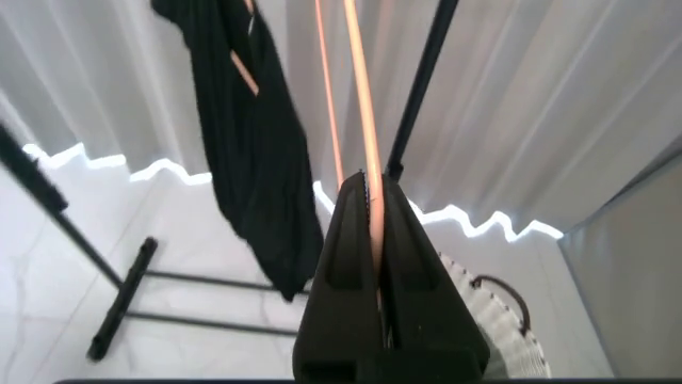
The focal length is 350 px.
[request] Order pixel (347,149) and pixel (468,89) by distance to the camera: which is closest? Answer in JSON.
[reply] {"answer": "pixel (468,89)"}
[request] pixel (16,117) vs pixel (1,346), which is further away
Answer in JSON.
[reply] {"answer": "pixel (16,117)"}
[request] From where this photo was taken, how far away is pixel (296,308) (millimeters)? Answer in JSON.
[reply] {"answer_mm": 1142}
[request] Tell me the distance between the camera and pixel (188,229). Report lengths in millimeters. Answer in JSON.
[reply] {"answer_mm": 1271}
